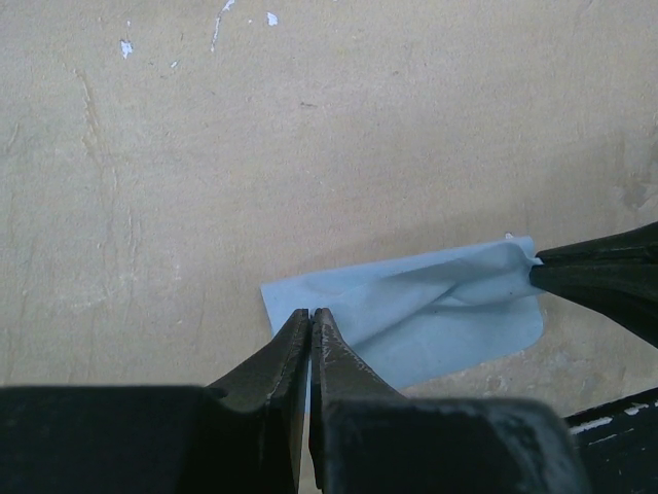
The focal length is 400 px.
Operator: Pixel x=382, y=165 — depth, in mm? Number only.
Robot: 202
Operator: Is pixel x=132, y=161 at less than 90 millimeters from the camera?
Robot: no
Operator: In the actual world, pixel x=437, y=284 is how far from pixel x=39, y=271, in mm? Number only.
Robot: 179
Operator: Farther one, pixel x=39, y=271 or pixel x=518, y=388?
Robot: pixel x=518, y=388
Operator: what depth is pixel x=488, y=148 at
I need it in mm. Number only.
Robot: 211
Operator: Checking: how far is pixel x=437, y=284 from my camera right now, in mm? Number only.
Robot: 183
Operator: Compute the depth of pixel x=428, y=113 in camera coordinates. I need it in mm. Number only.
Robot: 207
